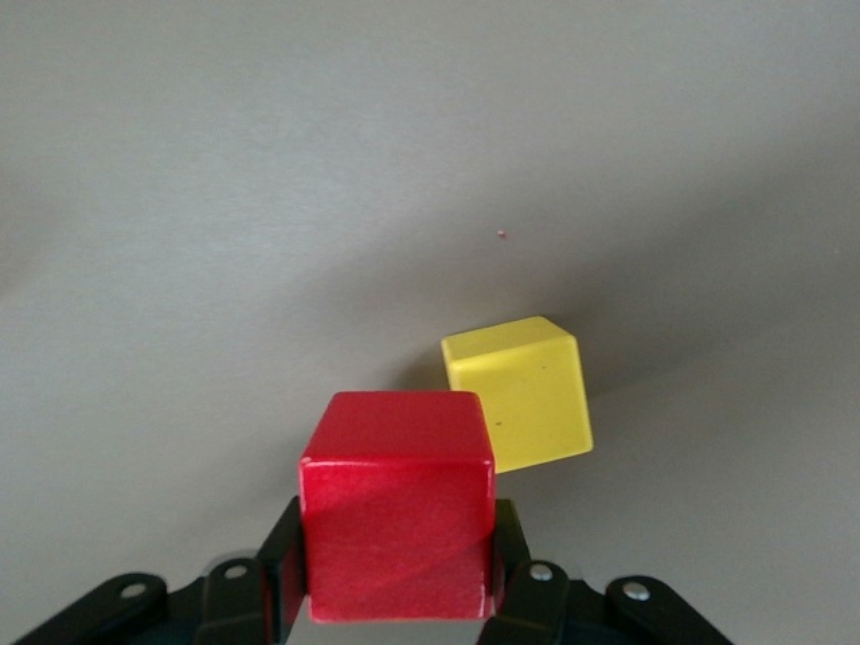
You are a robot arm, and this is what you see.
Q: Along the viewing direction, how far away is the yellow cube?
a. 0.211 meters b. 0.048 meters c. 0.100 meters
A: a. 0.211 meters
Q: For a two-finger grasp, how wide is the red block?
a. 0.096 meters b. 0.051 meters
A: b. 0.051 meters
